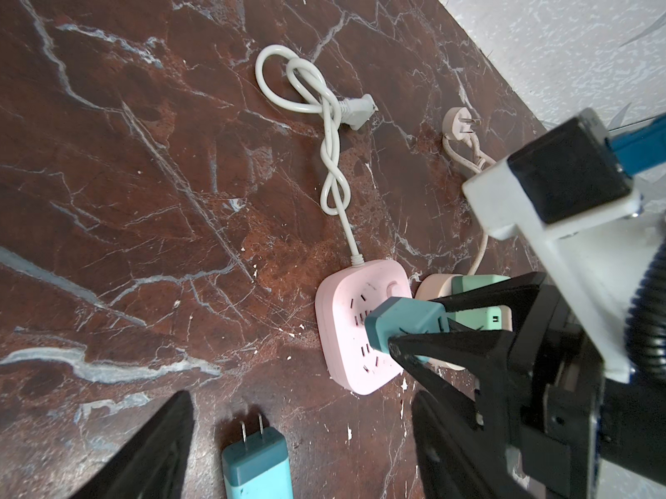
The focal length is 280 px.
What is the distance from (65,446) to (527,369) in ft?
0.765

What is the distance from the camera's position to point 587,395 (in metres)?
0.109

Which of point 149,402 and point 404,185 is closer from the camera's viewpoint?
point 149,402

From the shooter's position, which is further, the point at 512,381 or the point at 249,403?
the point at 249,403

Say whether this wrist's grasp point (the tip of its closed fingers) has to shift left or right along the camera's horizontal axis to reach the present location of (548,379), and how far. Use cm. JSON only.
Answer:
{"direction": "right", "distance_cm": 10.2}

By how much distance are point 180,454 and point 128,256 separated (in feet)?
0.422

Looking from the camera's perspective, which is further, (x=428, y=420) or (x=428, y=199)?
(x=428, y=199)

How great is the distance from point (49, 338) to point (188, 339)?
0.239 feet

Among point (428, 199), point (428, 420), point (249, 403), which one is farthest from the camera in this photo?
point (428, 199)

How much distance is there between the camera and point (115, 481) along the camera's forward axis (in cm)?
5.6

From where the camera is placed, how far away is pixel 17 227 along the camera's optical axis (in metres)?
0.133

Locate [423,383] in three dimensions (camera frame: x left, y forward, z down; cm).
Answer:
(-5.5, 18.3, 7.8)

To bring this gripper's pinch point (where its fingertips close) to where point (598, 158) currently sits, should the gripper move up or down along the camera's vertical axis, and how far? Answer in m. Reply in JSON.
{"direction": "up", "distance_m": 0.080}

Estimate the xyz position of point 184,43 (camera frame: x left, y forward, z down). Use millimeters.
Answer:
(108, 193, -140)

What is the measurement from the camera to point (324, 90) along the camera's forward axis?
22.9cm

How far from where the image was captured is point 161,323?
173mm

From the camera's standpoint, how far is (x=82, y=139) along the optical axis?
0.502ft

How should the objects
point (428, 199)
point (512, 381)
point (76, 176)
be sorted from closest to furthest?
point (512, 381) < point (76, 176) < point (428, 199)

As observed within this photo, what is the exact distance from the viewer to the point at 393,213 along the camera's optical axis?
32.4cm

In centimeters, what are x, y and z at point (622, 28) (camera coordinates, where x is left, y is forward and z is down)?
(-44.5, 48.3, -32.1)

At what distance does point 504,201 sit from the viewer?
5.05 inches

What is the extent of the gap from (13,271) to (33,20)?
13.3cm

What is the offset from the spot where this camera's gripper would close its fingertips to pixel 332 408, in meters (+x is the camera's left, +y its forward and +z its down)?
(-0.009, 0.159, 0.083)

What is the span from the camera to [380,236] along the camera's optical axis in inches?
12.11

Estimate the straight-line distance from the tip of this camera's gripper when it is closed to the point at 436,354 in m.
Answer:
0.098

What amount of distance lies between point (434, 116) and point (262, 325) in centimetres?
33.9

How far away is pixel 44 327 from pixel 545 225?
0.249 m
